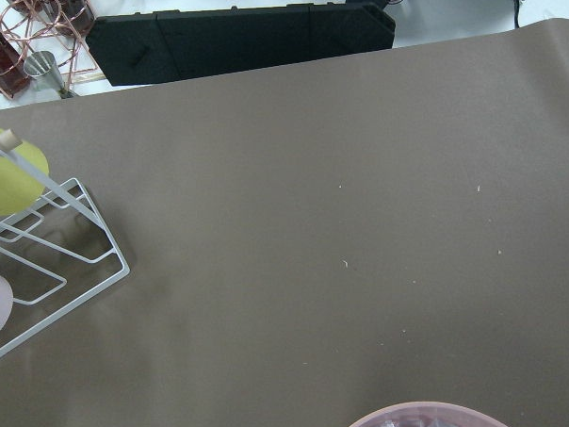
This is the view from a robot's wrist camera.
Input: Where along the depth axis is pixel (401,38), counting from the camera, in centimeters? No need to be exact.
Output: 68 cm.
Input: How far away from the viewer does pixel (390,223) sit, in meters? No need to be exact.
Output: 0.46 m.
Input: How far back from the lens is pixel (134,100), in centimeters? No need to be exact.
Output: 54 cm.
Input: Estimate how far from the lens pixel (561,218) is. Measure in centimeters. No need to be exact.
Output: 45 cm.
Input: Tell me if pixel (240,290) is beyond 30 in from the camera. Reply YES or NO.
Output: NO.
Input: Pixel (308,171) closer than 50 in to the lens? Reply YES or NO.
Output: YES.
